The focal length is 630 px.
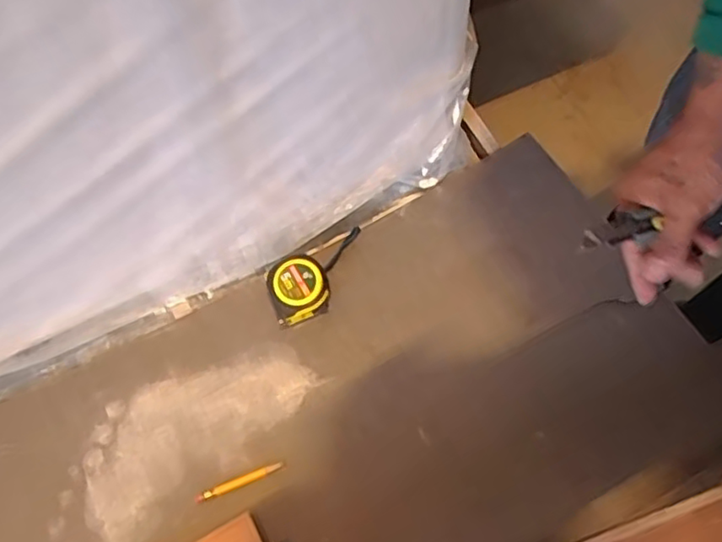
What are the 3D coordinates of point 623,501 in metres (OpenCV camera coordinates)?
(0.238, 0.208, 0.581)

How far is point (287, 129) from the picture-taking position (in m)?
0.593

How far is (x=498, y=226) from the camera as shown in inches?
27.31

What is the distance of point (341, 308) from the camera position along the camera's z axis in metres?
0.677

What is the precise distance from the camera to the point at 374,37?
57.0cm

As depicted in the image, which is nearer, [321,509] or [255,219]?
[321,509]

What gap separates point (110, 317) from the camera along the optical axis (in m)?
0.652

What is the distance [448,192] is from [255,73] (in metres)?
0.278

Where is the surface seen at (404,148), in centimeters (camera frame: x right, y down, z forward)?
(4.7, -13.3, 68.6)

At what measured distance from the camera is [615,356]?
2.090 feet

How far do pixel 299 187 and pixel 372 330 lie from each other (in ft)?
0.550

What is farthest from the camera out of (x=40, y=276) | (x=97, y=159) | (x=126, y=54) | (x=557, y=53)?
(x=557, y=53)

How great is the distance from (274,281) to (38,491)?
294 mm

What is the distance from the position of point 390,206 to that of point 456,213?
80 mm

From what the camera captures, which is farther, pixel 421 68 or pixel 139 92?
pixel 421 68

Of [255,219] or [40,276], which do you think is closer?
[40,276]

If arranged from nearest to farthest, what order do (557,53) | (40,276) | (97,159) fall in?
(97,159) < (40,276) < (557,53)

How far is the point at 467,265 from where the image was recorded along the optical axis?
2.231ft

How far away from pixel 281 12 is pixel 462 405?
1.296ft

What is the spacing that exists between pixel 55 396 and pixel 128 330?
92 millimetres

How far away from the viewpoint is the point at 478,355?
0.640m

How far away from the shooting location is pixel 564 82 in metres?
1.124

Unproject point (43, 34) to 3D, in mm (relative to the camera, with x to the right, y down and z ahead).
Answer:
(-218, -162, 426)
